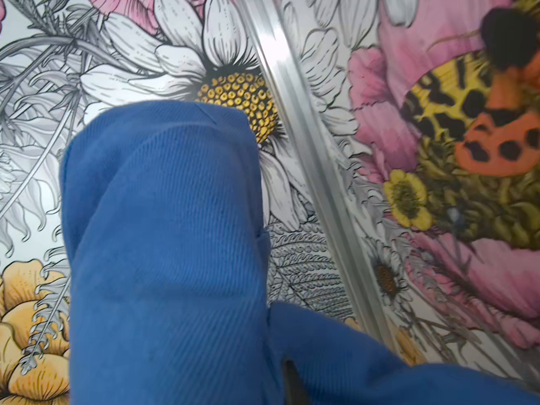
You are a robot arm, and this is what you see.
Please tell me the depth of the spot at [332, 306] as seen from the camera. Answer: Around 45.0cm.
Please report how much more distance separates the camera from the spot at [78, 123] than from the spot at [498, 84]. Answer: Around 17.0cm.
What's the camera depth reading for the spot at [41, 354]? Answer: Around 35.5cm.
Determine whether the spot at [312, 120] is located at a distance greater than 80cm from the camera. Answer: No.
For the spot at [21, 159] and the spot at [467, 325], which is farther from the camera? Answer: The spot at [21, 159].
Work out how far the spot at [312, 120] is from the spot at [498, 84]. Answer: Around 20.9cm.
